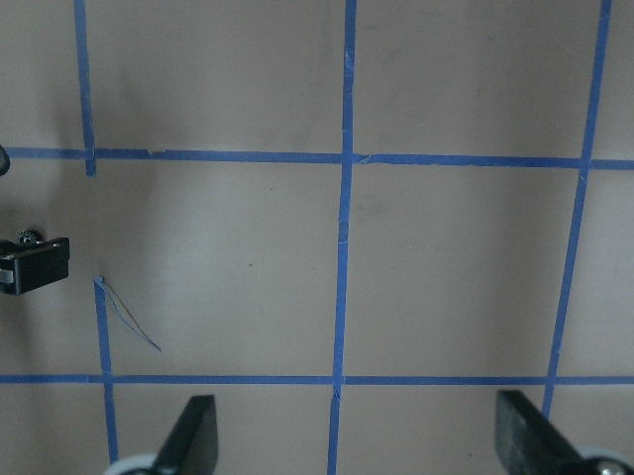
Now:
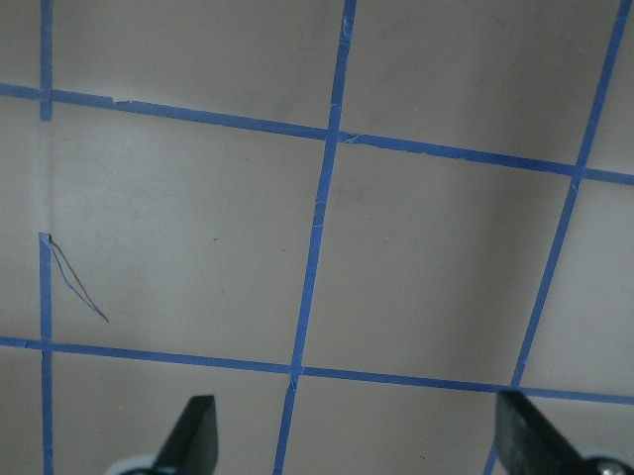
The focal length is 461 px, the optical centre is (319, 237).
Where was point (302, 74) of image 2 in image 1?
[313, 107]
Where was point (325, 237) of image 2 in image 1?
[351, 252]
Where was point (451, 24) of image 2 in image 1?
[444, 44]
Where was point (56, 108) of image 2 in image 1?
[100, 164]
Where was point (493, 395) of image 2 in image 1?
[532, 387]
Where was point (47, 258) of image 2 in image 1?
[101, 299]
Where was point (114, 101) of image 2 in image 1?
[149, 152]
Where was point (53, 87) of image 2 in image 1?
[96, 146]
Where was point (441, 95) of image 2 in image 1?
[443, 109]
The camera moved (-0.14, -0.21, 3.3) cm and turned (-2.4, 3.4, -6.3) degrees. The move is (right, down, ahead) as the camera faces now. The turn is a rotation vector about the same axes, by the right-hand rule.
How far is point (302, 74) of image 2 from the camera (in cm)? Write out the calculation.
In image 1: (313, 107)
Lens distortion: small
Corrected for the turn = (313, 107) rotated by (2.4, -3.4, 6.3) degrees = (301, 84)
Parallax in y = 84 − 74 = 10 px
Pixels from centre = 84 − 237 = -153 px
Depth = (focal length × move down − pixels from centre × move ahead) ÷ parallax = (461 × (-0.21) − (-153) × 3.3) ÷ 10 = (-96.81 − (-504.9)) ÷ 10 = 408.09 ÷ 10 = 40.8 cm
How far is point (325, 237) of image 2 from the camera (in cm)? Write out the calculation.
In image 1: (351, 252)
Lens distortion: small
Corrected for the turn = (351, 252) rotated by (2.4, -3.4, 6.3) degrees = (323, 235)
Parallax in x = 323 − 325 = -2 px, too small to triangulate
Estimated depth ≈ 44.0 cm
